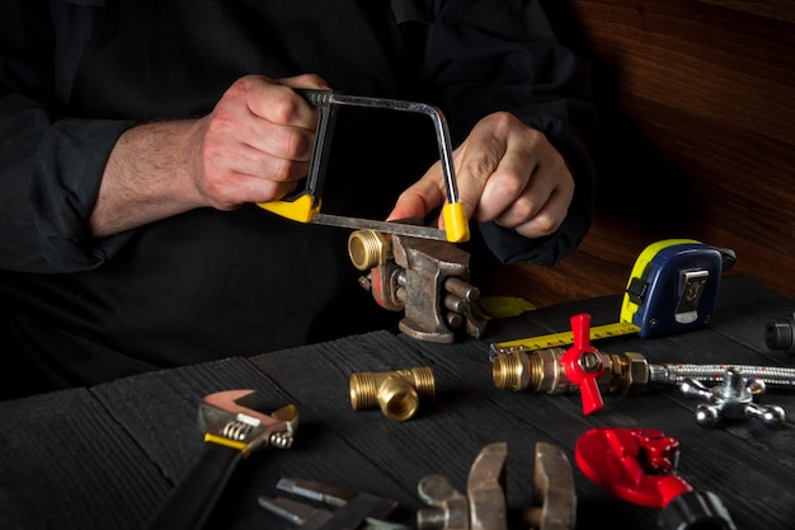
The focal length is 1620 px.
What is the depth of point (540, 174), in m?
1.206
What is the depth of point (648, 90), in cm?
142.2
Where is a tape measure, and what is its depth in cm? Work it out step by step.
Pixel: (654, 295)
Opposite edges: (492, 353), (733, 259)
Size in the image = sqrt((733 - 492)^2 + (353 - 259)^2) = 259 px
True size ≈ 18.4 cm
Depth = focal length * true size / size in the image = 1620 * 18.4 / 259 = 115.1 cm
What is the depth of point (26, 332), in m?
1.368
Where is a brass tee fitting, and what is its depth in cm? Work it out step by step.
Pixel: (391, 390)
Opposite edges: (351, 394), (434, 387)
Size in the image = sqrt((434 - 351)^2 + (394 - 387)^2) = 83 px
True size ≈ 5.2 cm
Depth = focal length * true size / size in the image = 1620 * 5.2 / 83 = 101.5 cm
